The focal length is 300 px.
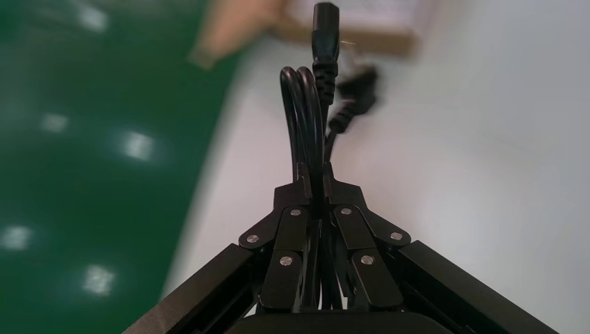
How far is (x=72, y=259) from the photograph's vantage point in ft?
2.35

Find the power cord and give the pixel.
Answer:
(309,111)

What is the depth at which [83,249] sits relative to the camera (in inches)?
28.26

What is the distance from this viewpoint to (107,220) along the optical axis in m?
0.72

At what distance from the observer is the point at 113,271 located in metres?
0.71
